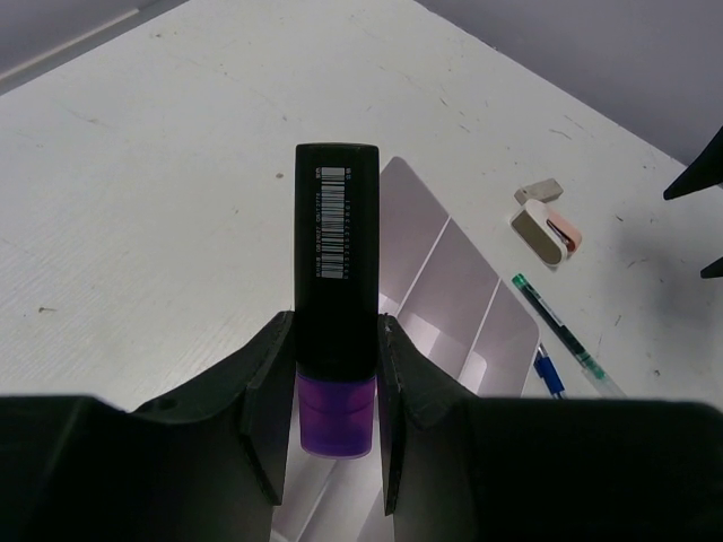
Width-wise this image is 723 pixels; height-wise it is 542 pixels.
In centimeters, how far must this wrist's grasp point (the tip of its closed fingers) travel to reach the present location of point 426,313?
21.6

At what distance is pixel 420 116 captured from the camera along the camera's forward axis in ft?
1.60

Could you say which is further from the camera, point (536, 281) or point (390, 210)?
point (536, 281)

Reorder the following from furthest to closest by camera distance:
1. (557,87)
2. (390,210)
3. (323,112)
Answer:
(557,87) > (323,112) > (390,210)

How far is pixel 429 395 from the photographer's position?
8.0 centimetres

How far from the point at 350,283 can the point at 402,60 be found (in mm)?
476

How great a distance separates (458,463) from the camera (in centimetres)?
3.6

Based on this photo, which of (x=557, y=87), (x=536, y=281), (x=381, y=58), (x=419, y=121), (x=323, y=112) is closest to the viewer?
(x=536, y=281)

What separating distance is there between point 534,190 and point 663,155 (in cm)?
26.5

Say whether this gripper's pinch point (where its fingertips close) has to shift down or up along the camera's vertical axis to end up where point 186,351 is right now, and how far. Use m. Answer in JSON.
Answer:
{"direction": "down", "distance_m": 0.035}

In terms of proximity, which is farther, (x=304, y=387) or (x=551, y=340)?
(x=551, y=340)

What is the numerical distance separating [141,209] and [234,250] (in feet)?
0.26

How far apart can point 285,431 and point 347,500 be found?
20.0cm

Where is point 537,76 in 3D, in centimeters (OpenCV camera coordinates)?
(24.8, -26.9, 59.3)

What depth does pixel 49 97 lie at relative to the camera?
0.37 metres

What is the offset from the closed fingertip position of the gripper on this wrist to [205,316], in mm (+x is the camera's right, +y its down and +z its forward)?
(-100, 13, 167)

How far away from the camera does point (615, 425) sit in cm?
3.3

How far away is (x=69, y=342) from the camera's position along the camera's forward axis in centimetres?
28.5

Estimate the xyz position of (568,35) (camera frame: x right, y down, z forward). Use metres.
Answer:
(0.293, -0.326, 0.596)

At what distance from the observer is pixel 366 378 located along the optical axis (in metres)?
0.14

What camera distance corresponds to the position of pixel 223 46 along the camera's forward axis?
1.504 ft

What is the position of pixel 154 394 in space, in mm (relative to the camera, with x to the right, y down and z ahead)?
(-128, 77, 283)

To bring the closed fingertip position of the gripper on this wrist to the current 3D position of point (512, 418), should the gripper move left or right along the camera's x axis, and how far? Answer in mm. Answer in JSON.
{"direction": "right", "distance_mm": 17}

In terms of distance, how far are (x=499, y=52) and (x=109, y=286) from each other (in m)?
0.57

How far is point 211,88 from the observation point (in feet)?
1.40

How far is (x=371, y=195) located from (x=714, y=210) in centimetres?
61.7
